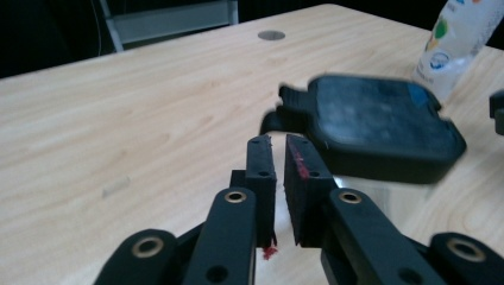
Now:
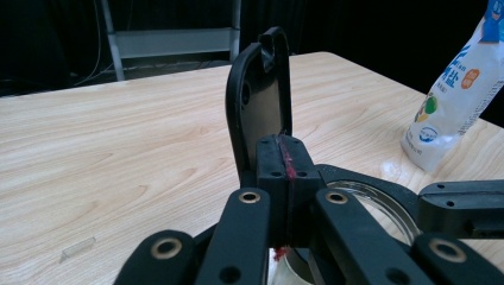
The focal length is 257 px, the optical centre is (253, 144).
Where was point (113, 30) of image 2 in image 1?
[110, 14]
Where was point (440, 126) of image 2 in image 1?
[451, 49]
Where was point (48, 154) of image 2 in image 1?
[73, 117]
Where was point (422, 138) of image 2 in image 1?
[433, 65]
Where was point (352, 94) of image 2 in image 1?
[359, 39]
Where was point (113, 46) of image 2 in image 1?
[113, 32]
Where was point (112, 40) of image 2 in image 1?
[111, 26]
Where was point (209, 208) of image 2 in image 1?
[230, 147]
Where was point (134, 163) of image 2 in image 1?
[154, 117]
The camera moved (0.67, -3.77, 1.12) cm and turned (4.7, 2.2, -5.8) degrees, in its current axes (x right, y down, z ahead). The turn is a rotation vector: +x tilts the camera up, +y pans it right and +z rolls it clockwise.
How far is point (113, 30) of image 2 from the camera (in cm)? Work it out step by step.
Match in image 1: (110, 14)
Lens distortion: small
With the camera's turn undone = (110, 14) rotated by (-4.7, -2.2, 5.8) degrees = (115, 23)
Parallax in y = 23 − 30 = -7 px, too small to triangulate
Estimated depth ≈ 132.5 cm
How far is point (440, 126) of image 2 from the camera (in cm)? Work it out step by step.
Match in image 1: (451, 49)
Lens distortion: small
With the camera's turn undone = (451, 49) rotated by (-4.7, -2.2, 5.8) degrees = (439, 93)
Parallax in y = 93 − 126 = -33 px
Pixels from centre = 93 − 144 = -51 px
Depth = (focal length × move down − pixels from centre × move ahead) ÷ parallax = (257 × (-3.77) − (-51) × 1.12) ÷ (-33) = (-968.89 − (-57.12)) ÷ (-33) = -911.77 ÷ (-33) = 27.6 cm
